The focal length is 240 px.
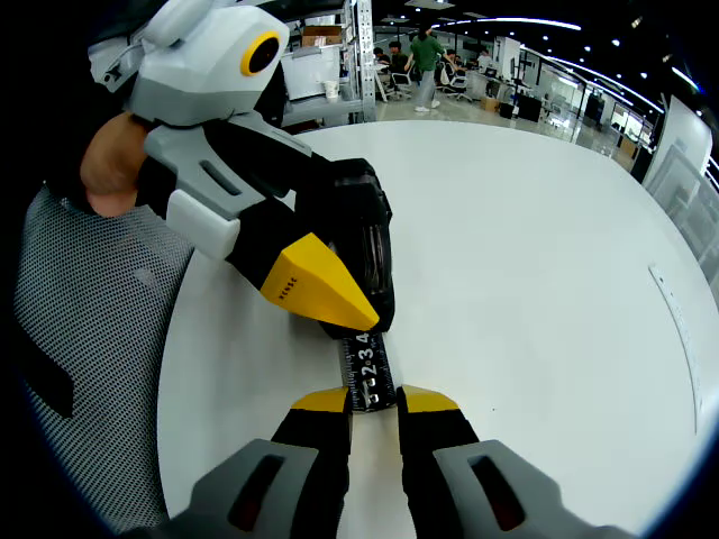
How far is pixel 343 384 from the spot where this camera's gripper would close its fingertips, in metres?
0.018

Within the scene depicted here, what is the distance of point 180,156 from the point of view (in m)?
0.064

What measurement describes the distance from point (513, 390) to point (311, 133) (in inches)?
19.08

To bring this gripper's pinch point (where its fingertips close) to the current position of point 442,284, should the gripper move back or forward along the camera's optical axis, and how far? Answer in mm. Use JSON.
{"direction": "forward", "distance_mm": 41}

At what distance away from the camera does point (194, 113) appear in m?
0.068

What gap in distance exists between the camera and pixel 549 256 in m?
0.177

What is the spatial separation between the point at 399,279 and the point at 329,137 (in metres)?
0.323

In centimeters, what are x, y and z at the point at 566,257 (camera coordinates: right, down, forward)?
(19.8, -1.8, 17.5)

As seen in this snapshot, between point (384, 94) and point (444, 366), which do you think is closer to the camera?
point (444, 366)

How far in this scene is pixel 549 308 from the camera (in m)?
0.146

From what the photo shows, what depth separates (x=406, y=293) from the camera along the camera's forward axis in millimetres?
164

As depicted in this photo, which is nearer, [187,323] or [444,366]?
[444,366]

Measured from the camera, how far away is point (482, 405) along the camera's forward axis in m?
0.113

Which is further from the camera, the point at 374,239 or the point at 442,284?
the point at 442,284

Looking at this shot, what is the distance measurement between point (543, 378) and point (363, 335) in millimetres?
125

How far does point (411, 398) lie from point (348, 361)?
4.2cm

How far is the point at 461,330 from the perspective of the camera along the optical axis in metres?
0.144

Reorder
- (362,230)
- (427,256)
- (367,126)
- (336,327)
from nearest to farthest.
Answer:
(362,230), (336,327), (427,256), (367,126)

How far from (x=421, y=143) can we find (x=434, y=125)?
4.63 inches

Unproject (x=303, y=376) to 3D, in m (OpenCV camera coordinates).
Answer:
(-0.039, 0.061, 0.132)

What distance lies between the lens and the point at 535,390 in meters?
0.112

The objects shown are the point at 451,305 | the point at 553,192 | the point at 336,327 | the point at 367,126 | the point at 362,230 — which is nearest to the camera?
the point at 362,230

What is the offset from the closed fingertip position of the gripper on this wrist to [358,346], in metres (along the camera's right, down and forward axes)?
(-0.009, -0.023, 0.002)

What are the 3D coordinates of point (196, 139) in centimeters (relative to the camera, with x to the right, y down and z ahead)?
(-7.8, -6.2, 7.4)

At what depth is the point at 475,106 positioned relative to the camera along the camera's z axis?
10.449 ft

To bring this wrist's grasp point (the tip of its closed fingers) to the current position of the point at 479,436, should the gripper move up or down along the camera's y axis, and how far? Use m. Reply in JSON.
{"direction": "down", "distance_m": 0.029}

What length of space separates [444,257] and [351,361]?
0.360 ft
